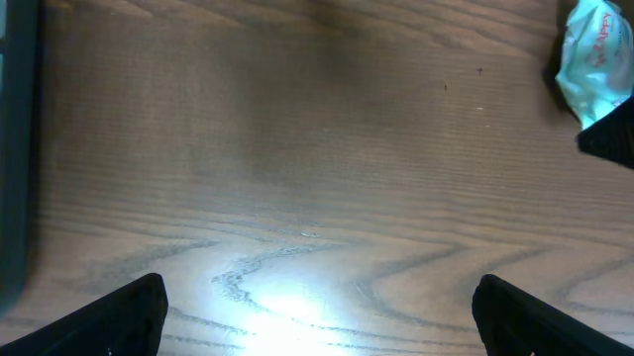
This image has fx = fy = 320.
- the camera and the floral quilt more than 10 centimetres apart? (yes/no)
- no floral quilt in this image
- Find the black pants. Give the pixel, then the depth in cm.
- not in frame
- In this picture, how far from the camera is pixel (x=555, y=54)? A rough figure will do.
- 31 centimetres
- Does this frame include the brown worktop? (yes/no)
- yes
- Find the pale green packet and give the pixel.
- (x=594, y=54)
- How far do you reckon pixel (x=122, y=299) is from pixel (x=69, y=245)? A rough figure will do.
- 23 centimetres
